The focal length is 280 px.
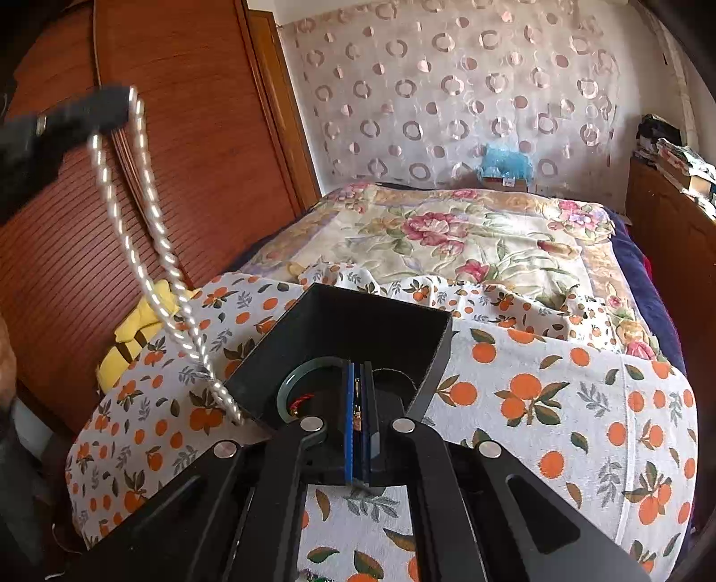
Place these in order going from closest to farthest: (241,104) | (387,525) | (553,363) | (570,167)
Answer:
(387,525)
(553,363)
(241,104)
(570,167)

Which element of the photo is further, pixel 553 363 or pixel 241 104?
pixel 241 104

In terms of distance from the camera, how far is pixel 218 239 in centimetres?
96.4

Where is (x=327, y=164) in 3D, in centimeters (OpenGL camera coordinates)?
(-23.9, 114.1, -208.8)

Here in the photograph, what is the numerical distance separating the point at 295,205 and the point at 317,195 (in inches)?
39.95

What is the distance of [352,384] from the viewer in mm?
103

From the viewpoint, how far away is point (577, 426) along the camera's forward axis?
5.62 inches

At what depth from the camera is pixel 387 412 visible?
88 mm

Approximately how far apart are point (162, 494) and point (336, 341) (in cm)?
21.9

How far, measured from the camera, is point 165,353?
1.039 feet

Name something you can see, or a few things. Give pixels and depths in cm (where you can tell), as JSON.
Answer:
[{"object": "black box", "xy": [358, 323], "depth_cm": 23.6}, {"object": "green bangle", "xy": [287, 385]}]

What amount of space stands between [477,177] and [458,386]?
6.271ft

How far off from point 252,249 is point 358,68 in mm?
1556

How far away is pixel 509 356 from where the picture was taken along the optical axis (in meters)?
0.207

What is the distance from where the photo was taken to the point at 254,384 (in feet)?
0.675

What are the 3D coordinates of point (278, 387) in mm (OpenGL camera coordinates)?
(-69, -75, -228)

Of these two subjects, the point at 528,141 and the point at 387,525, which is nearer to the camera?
the point at 387,525

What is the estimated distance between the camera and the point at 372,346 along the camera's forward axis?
0.240 meters
